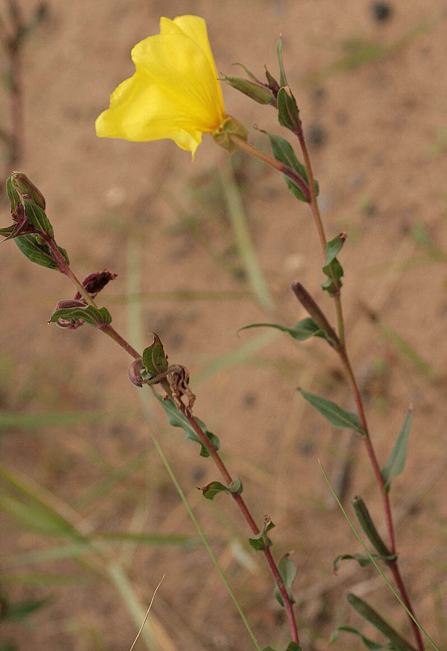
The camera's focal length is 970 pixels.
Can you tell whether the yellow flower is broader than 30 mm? yes
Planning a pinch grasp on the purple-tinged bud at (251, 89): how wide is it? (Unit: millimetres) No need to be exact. 5 mm
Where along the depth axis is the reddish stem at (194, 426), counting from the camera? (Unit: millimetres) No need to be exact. 275 mm
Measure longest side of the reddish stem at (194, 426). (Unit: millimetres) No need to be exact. 136 mm
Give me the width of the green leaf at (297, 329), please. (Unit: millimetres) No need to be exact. 6 mm
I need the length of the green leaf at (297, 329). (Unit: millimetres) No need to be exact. 30 mm
